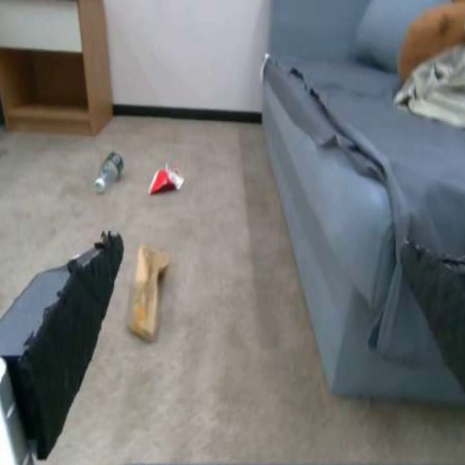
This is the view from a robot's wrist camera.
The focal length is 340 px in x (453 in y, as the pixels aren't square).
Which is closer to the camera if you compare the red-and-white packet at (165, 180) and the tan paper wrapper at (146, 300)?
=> The tan paper wrapper
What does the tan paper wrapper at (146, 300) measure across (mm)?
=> Approximately 56 millimetres
